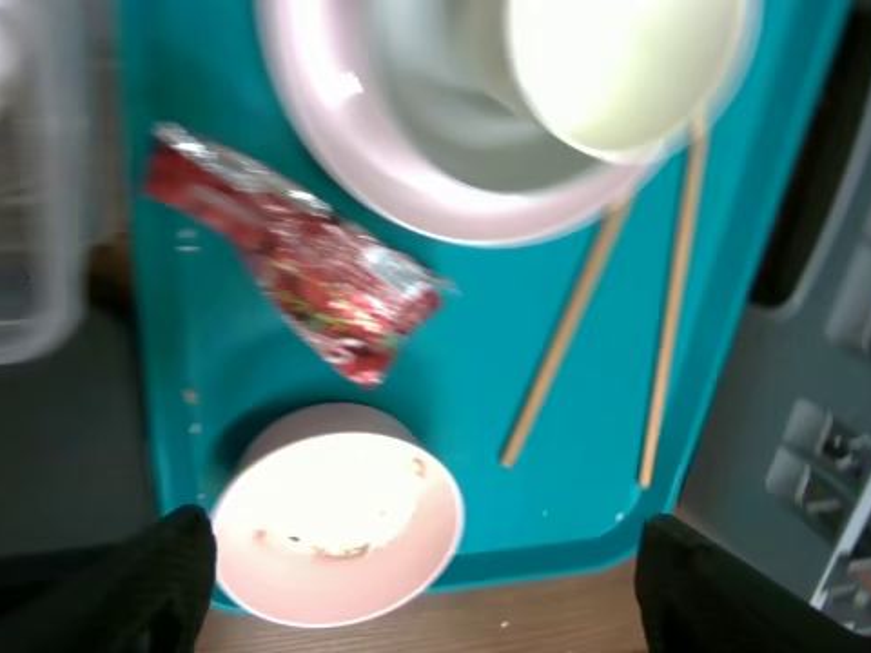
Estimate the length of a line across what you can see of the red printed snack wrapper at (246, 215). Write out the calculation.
Real span ≈ 12.8 cm
Edge pixels: (157, 146), (403, 337)
Span in the image = √((403 − 157)² + (337 − 146)²) = 311 px
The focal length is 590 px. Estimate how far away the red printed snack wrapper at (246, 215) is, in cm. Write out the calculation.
Depth = focal length × real span ÷ span in the image = 590 × 12.8 ÷ 311 = 24.3 cm
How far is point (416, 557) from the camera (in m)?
0.31
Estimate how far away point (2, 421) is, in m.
0.26
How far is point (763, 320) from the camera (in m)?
0.34
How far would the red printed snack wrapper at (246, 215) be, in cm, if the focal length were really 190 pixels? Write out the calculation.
Depth = focal length × real span ÷ span in the image = 190 × 12.8 ÷ 311 = 7.8 cm
